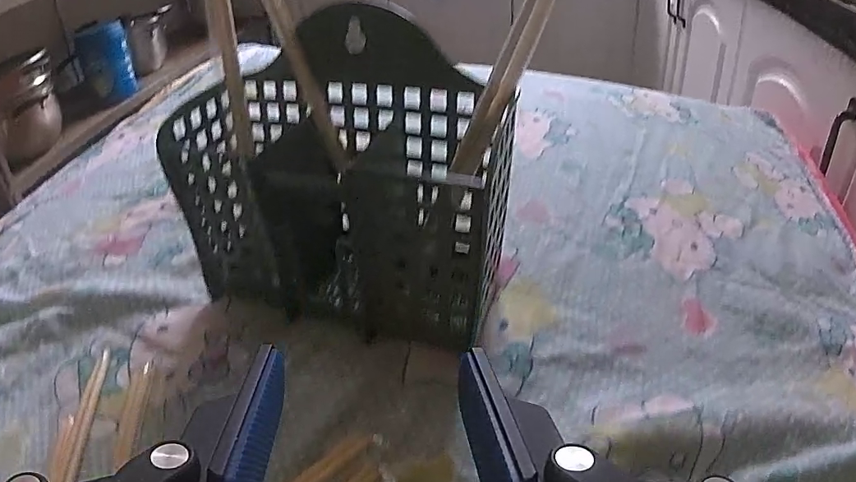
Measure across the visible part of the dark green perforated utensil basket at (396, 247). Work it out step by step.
Physical size ≈ 17.3 cm
Edge pixels: (309, 314), (360, 3)
Size in the image = sqrt((360 - 309)^2 + (314 - 3)^2) = 315 px
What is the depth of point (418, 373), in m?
0.252
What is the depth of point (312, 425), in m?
0.231
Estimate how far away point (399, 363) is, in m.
0.257
